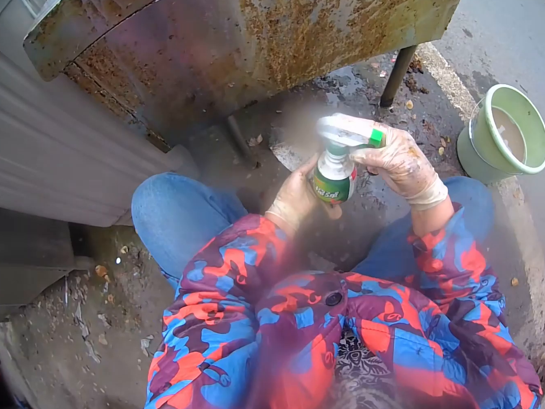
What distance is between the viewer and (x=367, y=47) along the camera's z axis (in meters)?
0.420

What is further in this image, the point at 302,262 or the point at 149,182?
the point at 302,262

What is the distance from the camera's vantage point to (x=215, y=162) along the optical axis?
0.912m

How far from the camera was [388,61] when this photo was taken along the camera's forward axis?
0.903m

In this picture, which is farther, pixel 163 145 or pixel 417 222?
pixel 163 145

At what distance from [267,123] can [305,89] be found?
21.6 centimetres

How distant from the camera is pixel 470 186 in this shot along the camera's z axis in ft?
1.205

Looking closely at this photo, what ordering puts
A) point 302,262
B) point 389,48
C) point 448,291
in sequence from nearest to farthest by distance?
point 448,291, point 389,48, point 302,262

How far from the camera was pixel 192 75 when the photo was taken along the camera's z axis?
326mm

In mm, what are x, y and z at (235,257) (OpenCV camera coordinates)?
(-56, 80, 369)

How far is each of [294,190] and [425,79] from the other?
0.916 metres

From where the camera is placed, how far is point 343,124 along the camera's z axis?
11.07 inches

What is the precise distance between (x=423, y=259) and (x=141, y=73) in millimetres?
476

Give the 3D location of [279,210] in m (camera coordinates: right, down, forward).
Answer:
(0.012, 0.011, 0.430)

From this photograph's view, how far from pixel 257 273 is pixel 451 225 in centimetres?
28.8

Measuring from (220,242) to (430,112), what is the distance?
0.954 meters

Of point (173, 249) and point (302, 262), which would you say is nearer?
point (173, 249)

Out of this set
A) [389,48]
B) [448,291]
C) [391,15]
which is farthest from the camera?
[389,48]

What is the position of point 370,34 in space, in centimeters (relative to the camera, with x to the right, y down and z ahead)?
(18.7, -33.6, 37.8)

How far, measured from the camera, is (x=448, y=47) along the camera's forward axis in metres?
0.845

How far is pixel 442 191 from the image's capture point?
0.261 m

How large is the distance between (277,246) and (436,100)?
0.961m

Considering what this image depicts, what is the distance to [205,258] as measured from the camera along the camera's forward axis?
15.03 inches
